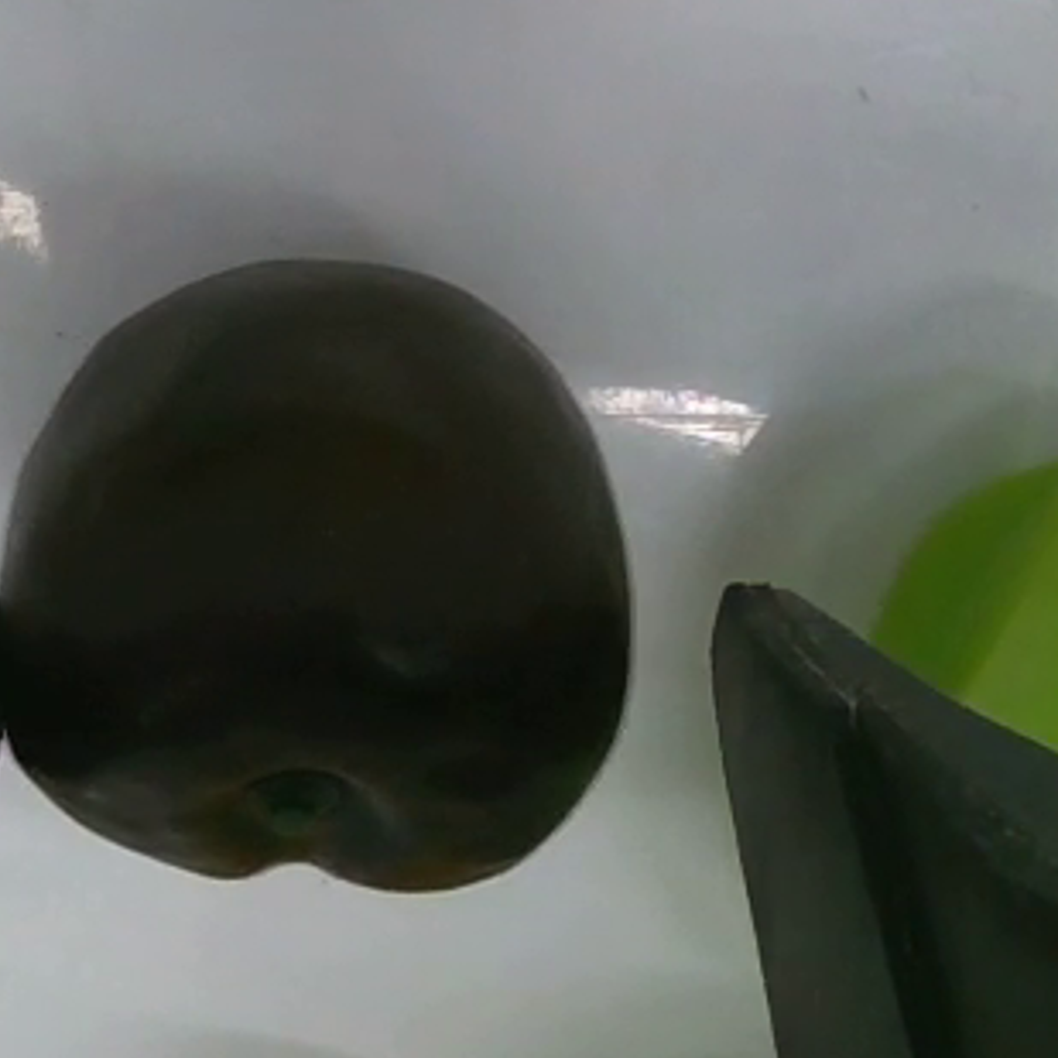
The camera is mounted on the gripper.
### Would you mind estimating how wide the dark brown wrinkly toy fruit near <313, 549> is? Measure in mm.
58 millimetres

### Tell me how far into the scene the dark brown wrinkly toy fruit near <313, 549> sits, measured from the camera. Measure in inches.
4.9 inches

